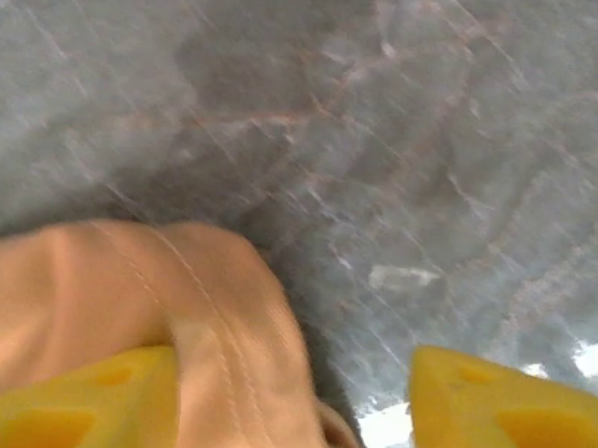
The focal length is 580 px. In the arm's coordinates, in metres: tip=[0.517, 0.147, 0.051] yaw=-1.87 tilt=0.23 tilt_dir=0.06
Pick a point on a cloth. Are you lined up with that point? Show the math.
Cloth: at (18, 311)
Where the gripper would land: (304, 293)
Error right in the picture ≈ -0.054 m
Error up in the picture ≈ 0.002 m
Picture right, in the arm's axes = (cos(yaw), sin(yaw)) = (cos(-1.87), sin(-1.87)) = (-0.295, -0.956)
Picture up, in the arm's axes = (-sin(yaw), cos(yaw)) = (0.956, -0.295)
Move = error right * picture right + error up * picture up = -0.054 * (-0.295, -0.956) + 0.002 * (0.956, -0.295) = (0.018, 0.051) m
Goal = tip + move = (0.517, 0.147) + (0.018, 0.051) = (0.535, 0.198) m
Length of the move = sqrt(0.018^2 + 0.051^2) = 0.054 m
Lined up (within 0.02 m)? 0.054 >= 0.02, so no
